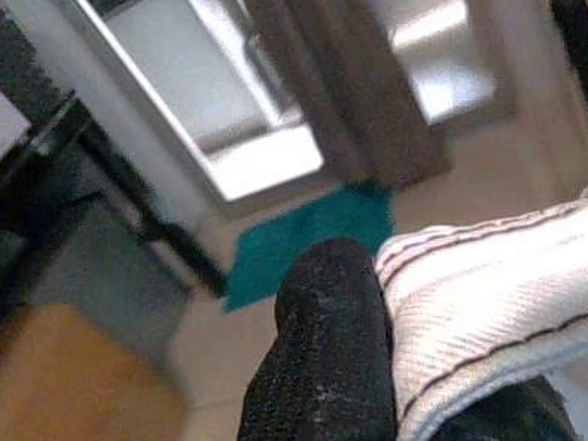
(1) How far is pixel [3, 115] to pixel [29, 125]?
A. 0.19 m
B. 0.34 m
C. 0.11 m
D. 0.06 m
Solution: D
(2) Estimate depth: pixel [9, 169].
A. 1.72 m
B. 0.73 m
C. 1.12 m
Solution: C
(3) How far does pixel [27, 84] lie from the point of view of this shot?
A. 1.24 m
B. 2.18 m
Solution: A
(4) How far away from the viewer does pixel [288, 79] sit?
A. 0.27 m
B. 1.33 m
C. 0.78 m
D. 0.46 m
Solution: B
